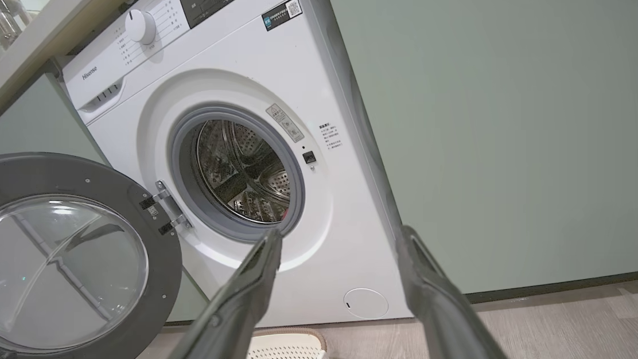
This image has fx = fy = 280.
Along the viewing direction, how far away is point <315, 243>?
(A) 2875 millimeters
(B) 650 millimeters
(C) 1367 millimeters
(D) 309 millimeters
B
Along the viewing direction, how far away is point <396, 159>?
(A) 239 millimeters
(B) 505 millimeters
B
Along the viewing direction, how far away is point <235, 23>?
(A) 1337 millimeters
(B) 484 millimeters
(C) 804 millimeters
B
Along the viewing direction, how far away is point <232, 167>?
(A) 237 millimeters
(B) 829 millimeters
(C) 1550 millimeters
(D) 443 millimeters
B
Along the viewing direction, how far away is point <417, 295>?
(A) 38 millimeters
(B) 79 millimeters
B
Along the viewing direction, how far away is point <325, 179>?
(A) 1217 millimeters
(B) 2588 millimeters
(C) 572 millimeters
C
